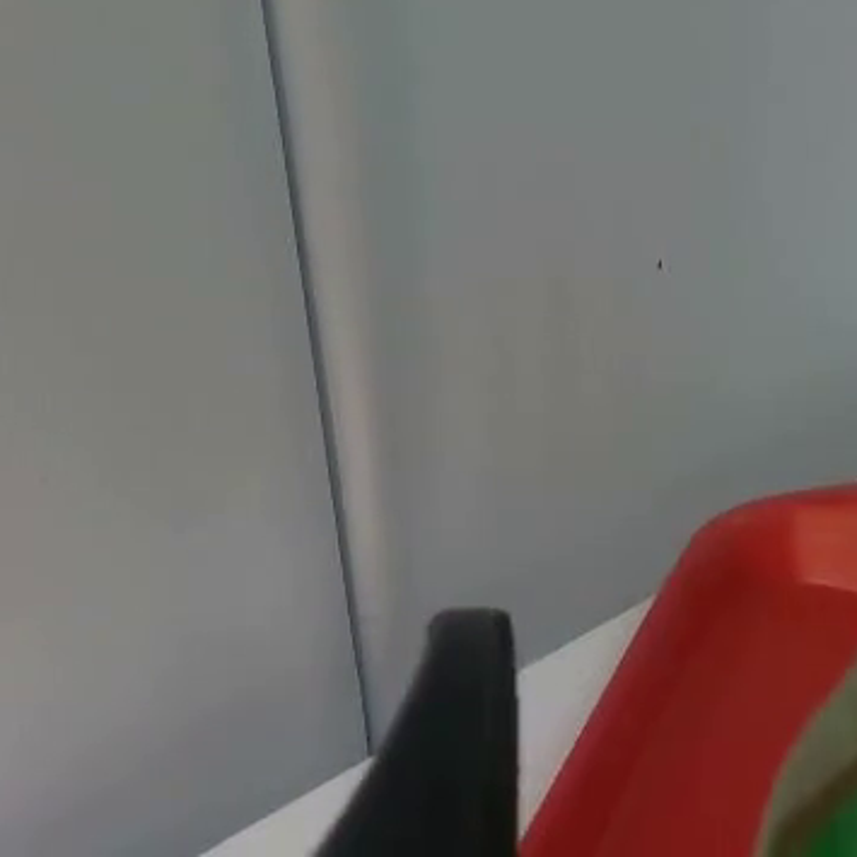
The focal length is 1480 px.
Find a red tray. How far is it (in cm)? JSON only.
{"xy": [783, 590], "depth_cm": 38.4}
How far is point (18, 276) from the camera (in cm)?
29.0
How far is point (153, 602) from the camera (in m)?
0.334
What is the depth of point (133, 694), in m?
0.339
